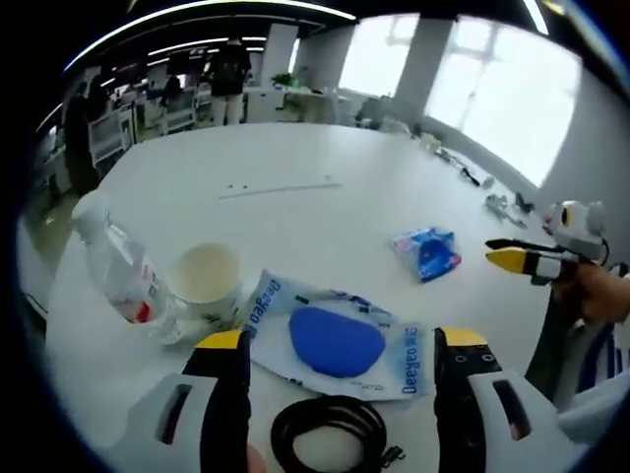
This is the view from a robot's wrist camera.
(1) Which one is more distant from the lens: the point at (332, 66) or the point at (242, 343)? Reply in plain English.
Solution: Probably the point at (332, 66).
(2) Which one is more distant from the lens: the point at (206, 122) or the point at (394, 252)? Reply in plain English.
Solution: Probably the point at (206, 122).
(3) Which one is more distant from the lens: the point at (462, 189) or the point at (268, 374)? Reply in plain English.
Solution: Probably the point at (462, 189).
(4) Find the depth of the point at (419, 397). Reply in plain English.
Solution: Roughly 18.2 cm from the viewpoint.
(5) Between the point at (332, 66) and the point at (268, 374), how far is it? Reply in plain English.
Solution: That's roughly 503.9 cm.
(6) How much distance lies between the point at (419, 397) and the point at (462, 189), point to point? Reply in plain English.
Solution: About 81.0 cm, straight-line.
